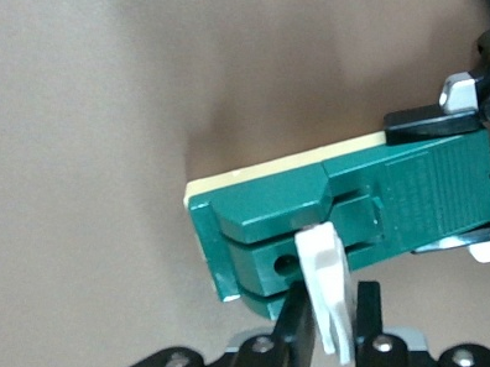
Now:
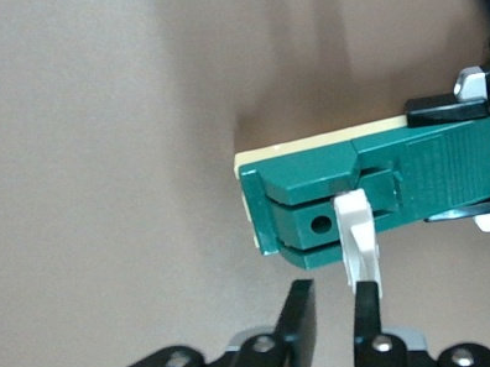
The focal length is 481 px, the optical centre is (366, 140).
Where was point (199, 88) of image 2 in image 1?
[140, 106]
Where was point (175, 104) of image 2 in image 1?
[111, 126]
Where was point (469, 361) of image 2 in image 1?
on the gripper
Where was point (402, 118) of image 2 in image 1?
[381, 134]
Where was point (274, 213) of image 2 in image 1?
[231, 252]
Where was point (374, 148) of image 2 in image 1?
[349, 171]
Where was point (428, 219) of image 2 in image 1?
[416, 251]
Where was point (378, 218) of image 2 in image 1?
[356, 252]
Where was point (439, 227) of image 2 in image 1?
[429, 260]
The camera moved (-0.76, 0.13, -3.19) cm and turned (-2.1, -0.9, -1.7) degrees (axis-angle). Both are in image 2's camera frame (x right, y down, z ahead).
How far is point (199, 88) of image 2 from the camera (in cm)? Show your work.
In image 1: (140, 106)
Lens distortion: small
Without the rotation = (140, 106) rotated by (2.1, 0.9, 1.7) degrees = (150, 82)
Disparity in x = 150 - 199 = -49 px
Pixels from centre = 150 - 366 = -216 px
Depth = (focal length · move right - pixels from centre · move ahead) / disparity = (481 · (-0.76) - (-216) · (-3.19)) / (-49) = (-365.56 - 689.04) / (-49) = -1054.6 / (-49) = 21.5 cm
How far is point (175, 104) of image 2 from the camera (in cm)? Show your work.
In image 1: (111, 126)
Lens distortion: small
Without the rotation = (111, 126) rotated by (2.1, 0.9, 1.7) degrees = (121, 101)
Disparity in x = 121 - 175 = -54 px
Pixels from centre = 121 - 366 = -245 px
Depth = (focal length · move right - pixels from centre · move ahead) / disparity = (481 · (-0.76) - (-245) · (-3.19)) / (-54) = (-365.56 - 781.55) / (-54) = -1147.11 / (-54) = 21.2 cm
